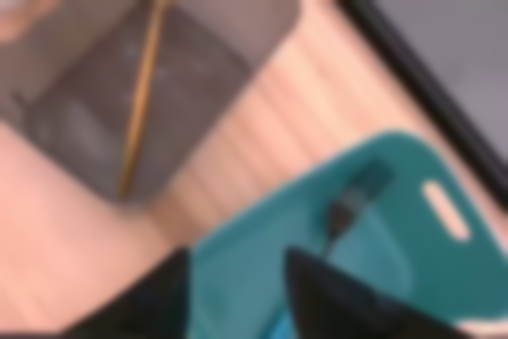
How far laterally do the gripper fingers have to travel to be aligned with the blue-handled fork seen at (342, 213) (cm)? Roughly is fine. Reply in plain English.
It comes to 9 cm right.
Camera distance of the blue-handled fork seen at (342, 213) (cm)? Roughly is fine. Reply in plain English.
It's roughly 28 cm from the lens.
